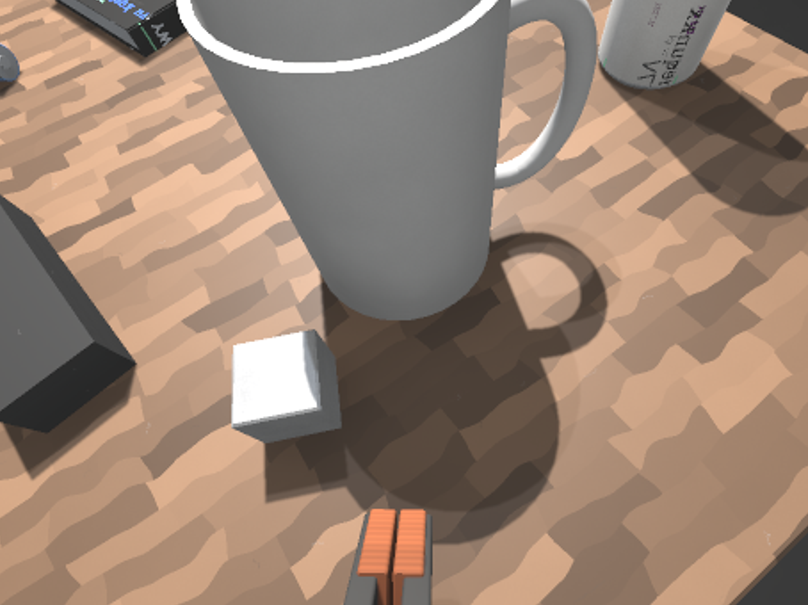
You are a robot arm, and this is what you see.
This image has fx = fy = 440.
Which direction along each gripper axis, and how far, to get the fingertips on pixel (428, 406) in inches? 0.3 right, 0.7 up and 2.0 forward
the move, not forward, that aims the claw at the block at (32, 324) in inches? 5.7 left and 1.9 up
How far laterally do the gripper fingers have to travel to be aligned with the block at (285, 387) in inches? 1.6 left
